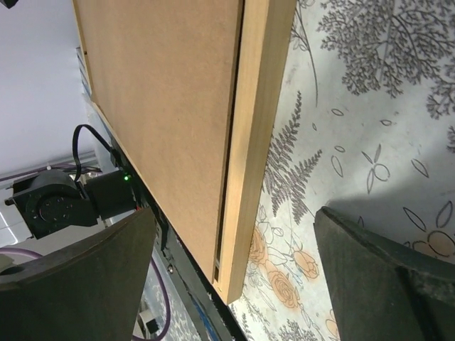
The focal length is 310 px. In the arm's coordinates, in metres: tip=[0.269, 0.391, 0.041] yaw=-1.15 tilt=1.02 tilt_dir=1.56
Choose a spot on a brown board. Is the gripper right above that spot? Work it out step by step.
Brown board: pixel (161, 42)
Spot straight below the gripper: (288, 189)
Error right in the picture ≈ -0.115 m
Error up in the picture ≈ 0.067 m
Picture right, in the arm's axes = (cos(yaw), sin(yaw)) = (cos(-1.15), sin(-1.15)) = (0.408, -0.913)
Picture up, in the arm's axes = (-sin(yaw), cos(yaw)) = (0.913, 0.408)
Move = error right × picture right + error up × picture up = -0.115 × (0.408, -0.913) + 0.067 × (0.913, 0.408) = (0.014, 0.132) m
Goal = tip + move = (0.269, 0.391) + (0.014, 0.132) = (0.283, 0.523) m
Distance to move = √(0.014² + 0.132²) = 0.133 m
Lined up (within 0.02 m)? 0.133 ≥ 0.02, so no
